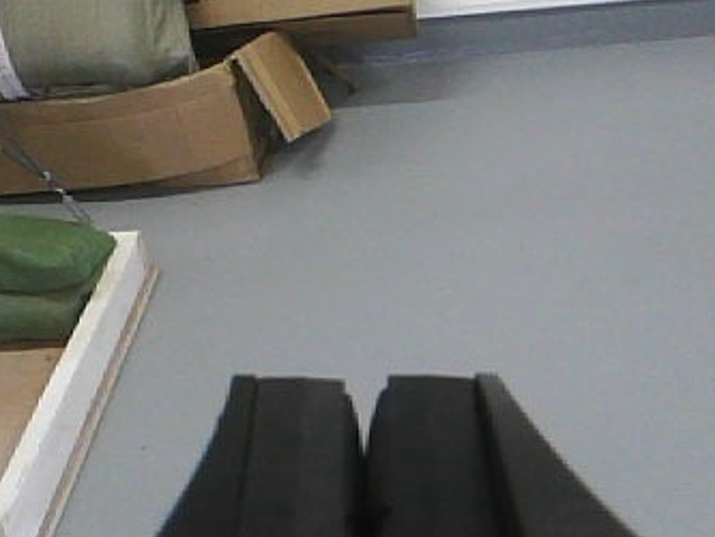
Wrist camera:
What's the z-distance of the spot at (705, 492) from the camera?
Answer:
130.5 centimetres
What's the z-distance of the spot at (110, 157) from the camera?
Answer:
203.1 centimetres
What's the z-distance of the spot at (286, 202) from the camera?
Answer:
201.9 centimetres
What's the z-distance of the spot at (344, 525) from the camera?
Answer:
10.9 centimetres
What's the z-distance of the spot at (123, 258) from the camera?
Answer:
173.2 centimetres
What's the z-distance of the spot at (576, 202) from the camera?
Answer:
188.8 centimetres
